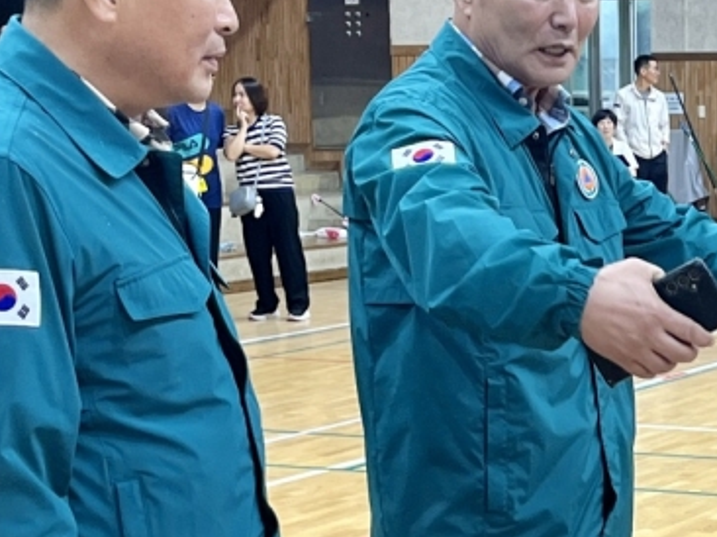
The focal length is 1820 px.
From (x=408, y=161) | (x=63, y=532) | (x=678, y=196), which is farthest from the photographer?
(x=678, y=196)

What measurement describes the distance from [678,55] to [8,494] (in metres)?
19.9

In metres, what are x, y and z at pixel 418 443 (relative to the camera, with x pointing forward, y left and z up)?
(2.38, -0.08, -0.23)

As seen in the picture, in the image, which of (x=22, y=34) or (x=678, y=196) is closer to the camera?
(x=22, y=34)

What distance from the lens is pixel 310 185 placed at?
1738cm

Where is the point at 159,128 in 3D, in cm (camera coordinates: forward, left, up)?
(211, 23, 16)

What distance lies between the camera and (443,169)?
2.14 metres

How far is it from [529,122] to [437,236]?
45 centimetres

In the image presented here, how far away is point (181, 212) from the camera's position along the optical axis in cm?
203

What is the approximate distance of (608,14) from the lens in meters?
21.7

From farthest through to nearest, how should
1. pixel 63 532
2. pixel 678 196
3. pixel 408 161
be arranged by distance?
pixel 678 196 > pixel 408 161 > pixel 63 532

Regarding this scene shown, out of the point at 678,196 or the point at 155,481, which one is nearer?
the point at 155,481

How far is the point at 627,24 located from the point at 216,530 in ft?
66.3

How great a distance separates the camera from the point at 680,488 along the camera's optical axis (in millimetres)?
7131

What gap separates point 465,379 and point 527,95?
406 mm

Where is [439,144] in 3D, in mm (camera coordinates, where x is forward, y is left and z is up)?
(2187, -98, 149)

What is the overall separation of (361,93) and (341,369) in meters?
6.94

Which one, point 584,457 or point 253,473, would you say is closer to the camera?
point 253,473

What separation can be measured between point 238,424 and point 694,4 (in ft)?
64.2

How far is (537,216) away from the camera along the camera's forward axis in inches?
94.8

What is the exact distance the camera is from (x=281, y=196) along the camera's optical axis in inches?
494

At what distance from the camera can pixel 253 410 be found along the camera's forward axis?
6.64 ft

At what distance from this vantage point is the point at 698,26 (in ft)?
68.5
